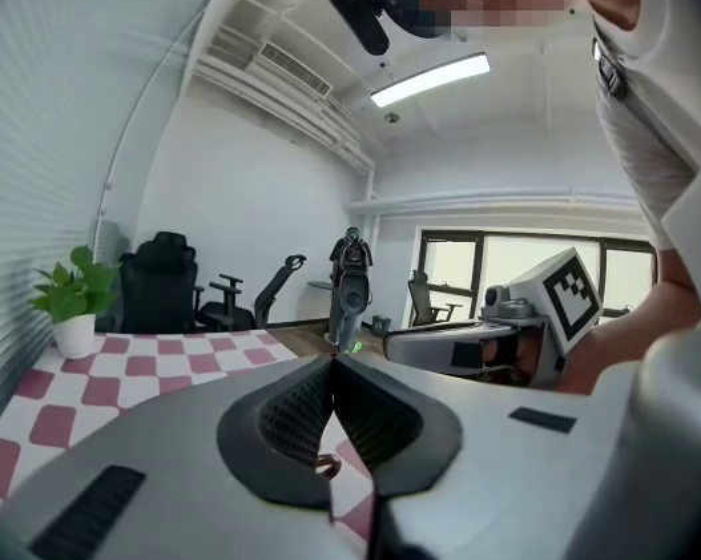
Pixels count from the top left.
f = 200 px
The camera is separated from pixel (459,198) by 205 cm.
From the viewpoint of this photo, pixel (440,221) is 278 cm away.
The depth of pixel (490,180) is 215 cm.
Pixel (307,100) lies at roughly 168 cm from the camera.
